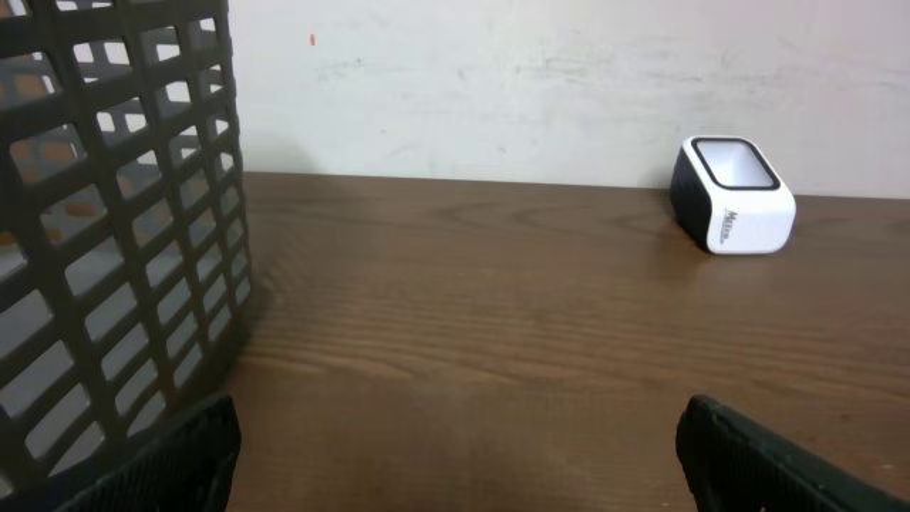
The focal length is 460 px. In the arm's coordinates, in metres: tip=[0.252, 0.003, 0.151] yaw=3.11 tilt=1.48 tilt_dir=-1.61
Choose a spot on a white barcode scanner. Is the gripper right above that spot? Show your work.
White barcode scanner: pixel (731, 198)
Spot straight below the gripper: below the picture
Error right in the picture ≈ 0.267 m
Error up in the picture ≈ 0.342 m
Picture right, in the arm's axes = (cos(yaw), sin(yaw)) = (cos(3.11), sin(3.11)) = (-1.000, 0.032)
Picture up, in the arm's axes = (-sin(yaw), cos(yaw)) = (-0.032, -1.000)
Move = error right × picture right + error up × picture up = 0.267 × (-1.000, 0.032) + 0.342 × (-0.032, -1.000) = (-0.278, -0.333) m
New position = tip + move = (0.252, 0.003) + (-0.278, -0.333) = (-0.026, -0.330) m
Length of the move = √((-0.278)² + (-0.333)²) = 0.434 m
Lined up (within 0.02 m)? 0.434 ≥ 0.02, so no
